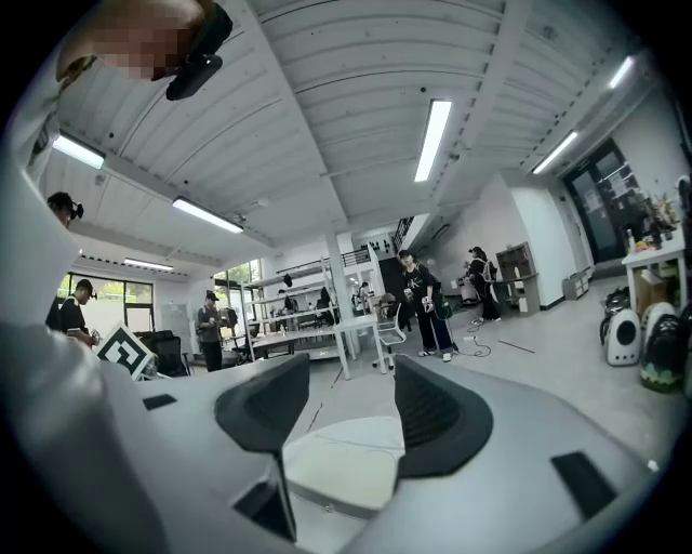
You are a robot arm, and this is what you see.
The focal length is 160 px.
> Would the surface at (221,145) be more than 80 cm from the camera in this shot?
Yes.
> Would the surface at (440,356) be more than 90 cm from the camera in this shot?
Yes.
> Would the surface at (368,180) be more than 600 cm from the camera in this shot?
No.
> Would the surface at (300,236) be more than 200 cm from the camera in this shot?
Yes.
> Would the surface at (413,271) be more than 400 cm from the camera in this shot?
No.
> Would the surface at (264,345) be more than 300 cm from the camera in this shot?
No.
